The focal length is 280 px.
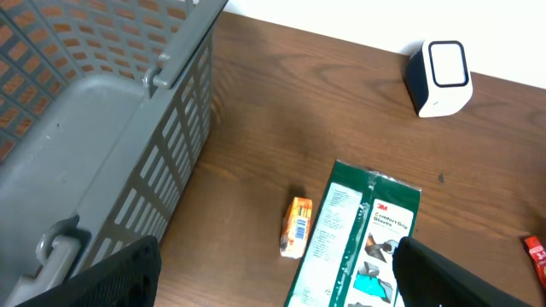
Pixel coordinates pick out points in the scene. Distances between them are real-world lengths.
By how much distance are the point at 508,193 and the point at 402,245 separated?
1.748ft

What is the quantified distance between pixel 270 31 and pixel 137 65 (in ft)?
0.91

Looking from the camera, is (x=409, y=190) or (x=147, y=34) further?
(x=409, y=190)

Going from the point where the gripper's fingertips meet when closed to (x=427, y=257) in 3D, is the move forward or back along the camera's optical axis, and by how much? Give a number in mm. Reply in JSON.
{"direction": "back", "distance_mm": 19}

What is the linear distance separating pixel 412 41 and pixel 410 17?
56 mm

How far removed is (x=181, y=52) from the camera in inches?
7.97

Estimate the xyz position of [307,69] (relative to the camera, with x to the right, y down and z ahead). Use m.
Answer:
(0.065, -0.162, 0.537)

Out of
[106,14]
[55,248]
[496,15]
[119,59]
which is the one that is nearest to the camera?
[55,248]

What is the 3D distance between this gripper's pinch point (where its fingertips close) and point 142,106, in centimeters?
14.4

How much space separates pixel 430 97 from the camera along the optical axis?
18.67 inches

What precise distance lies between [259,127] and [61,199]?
1.010ft

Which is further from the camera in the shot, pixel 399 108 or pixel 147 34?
pixel 399 108

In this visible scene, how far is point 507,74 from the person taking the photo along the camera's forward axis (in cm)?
57.8

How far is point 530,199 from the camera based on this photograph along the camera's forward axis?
1.560 ft

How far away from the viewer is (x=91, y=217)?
0.15 meters

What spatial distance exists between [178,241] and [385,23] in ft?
1.74

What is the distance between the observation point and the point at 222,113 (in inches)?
18.75

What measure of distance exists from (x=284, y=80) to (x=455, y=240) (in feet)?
1.28

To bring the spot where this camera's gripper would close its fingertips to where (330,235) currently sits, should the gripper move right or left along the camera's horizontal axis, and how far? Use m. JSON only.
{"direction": "right", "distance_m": 0.083}

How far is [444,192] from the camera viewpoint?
1.519ft

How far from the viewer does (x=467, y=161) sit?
1.615 feet

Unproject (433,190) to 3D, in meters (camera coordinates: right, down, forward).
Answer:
(0.268, 0.063, 0.462)

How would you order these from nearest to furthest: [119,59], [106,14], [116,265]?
[116,265]
[106,14]
[119,59]

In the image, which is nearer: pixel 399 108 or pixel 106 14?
pixel 106 14

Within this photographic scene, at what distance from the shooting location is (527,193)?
481 millimetres

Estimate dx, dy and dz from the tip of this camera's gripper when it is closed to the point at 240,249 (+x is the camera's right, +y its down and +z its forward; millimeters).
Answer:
(-47, 102, 296)

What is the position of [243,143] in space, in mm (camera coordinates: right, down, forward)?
(-50, -16, 458)
